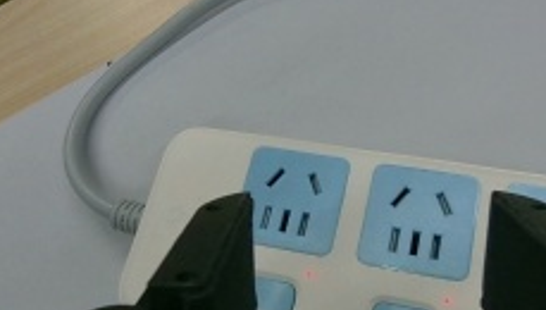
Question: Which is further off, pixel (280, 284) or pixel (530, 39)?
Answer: pixel (530, 39)

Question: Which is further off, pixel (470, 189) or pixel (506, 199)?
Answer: pixel (470, 189)

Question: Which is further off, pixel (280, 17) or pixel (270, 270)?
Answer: pixel (280, 17)

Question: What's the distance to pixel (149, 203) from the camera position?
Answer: roughly 0.182 metres

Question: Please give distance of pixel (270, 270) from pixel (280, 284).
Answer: roughly 0.006 metres

